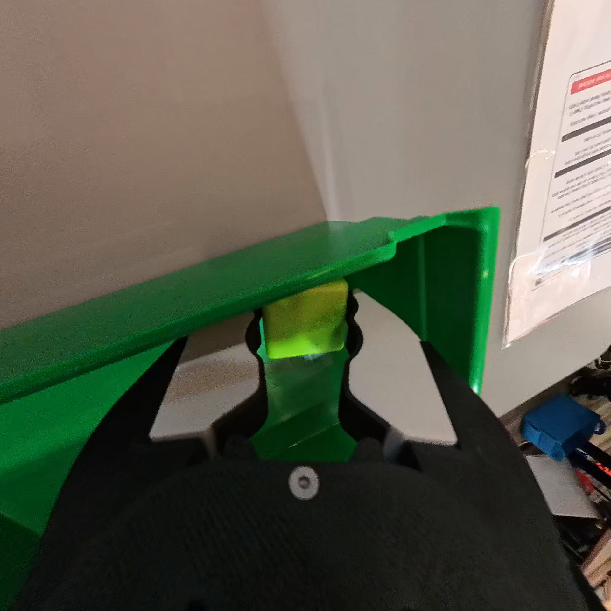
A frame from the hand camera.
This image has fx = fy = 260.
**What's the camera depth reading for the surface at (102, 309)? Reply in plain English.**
0.099 meters from the camera.

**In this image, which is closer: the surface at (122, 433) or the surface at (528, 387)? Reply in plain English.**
The surface at (122, 433).

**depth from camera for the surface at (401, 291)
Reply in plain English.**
Approximately 0.126 meters.

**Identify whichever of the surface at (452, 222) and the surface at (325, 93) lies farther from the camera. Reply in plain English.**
I'd go with the surface at (325, 93).

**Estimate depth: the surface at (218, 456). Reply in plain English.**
Close to 0.068 meters.

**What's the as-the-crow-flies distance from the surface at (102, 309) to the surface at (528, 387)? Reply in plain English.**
approx 0.480 meters

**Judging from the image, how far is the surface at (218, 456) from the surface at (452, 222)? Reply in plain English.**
About 0.097 meters apart.

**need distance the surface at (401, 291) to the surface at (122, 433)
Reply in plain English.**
It comes to 0.118 meters.

